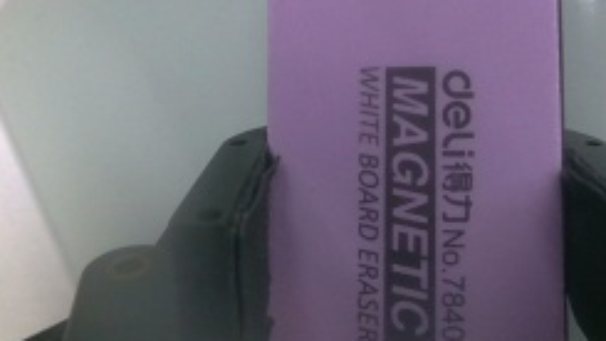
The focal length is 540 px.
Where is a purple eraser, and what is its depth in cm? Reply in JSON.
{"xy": [416, 287], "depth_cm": 8.6}
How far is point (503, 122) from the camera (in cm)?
8.6
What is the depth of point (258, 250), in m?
0.079
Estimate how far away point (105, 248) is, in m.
0.170
